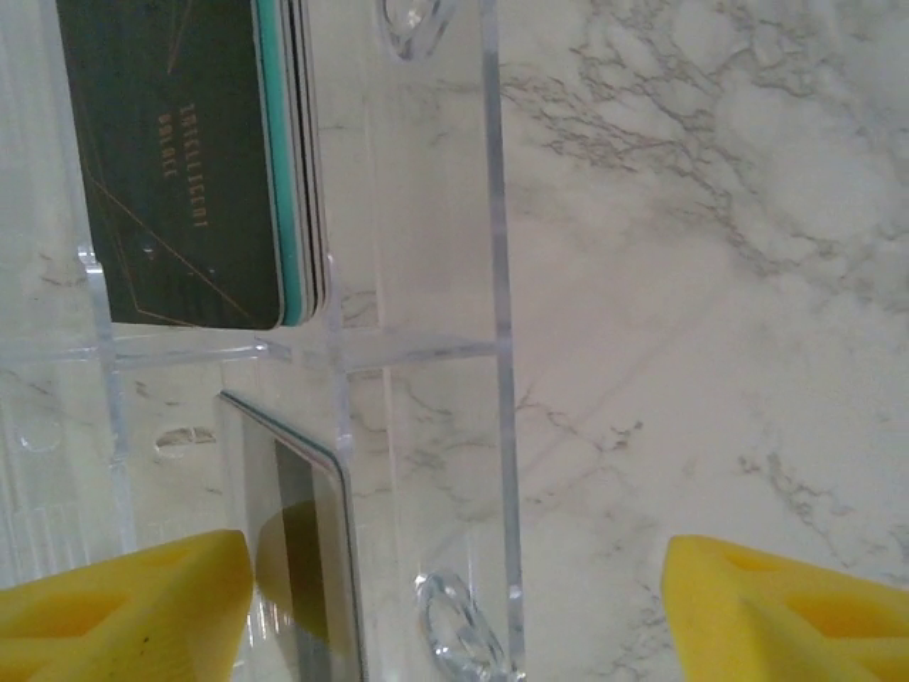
If you covered the half of the photo that doesn't show the teal card at (x=283, y=158), which half would stay visible, left or right?
left
Does the teal card at (x=283, y=158) appear somewhere other than right of the photo's centre?
yes
